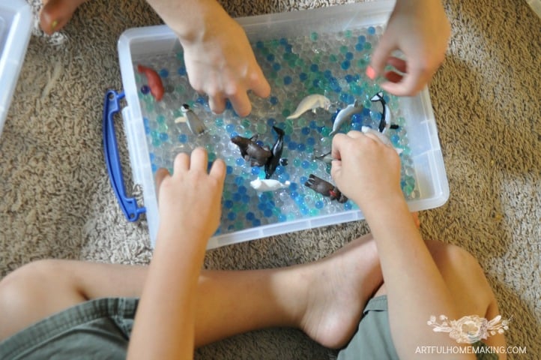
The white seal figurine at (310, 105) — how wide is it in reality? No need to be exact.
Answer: 2 cm
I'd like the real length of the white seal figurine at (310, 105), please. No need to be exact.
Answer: 5 cm
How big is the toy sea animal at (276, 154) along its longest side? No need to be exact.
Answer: 6 cm
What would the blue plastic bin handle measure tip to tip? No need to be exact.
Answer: 16 cm
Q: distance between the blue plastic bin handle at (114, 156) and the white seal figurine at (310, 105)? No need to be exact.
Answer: 25 cm
